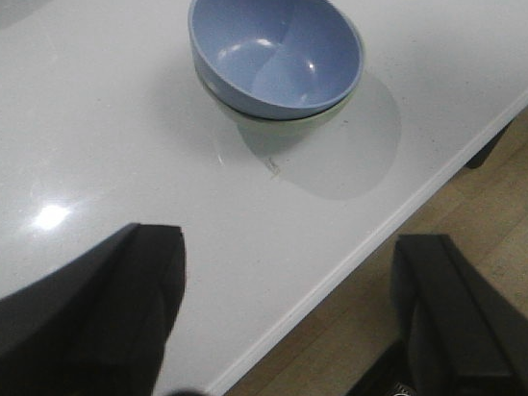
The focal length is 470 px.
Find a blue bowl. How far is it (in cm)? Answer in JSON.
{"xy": [278, 54], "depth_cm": 41.7}
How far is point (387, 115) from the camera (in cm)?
40.8
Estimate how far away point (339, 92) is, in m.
0.355
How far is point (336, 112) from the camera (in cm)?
35.1
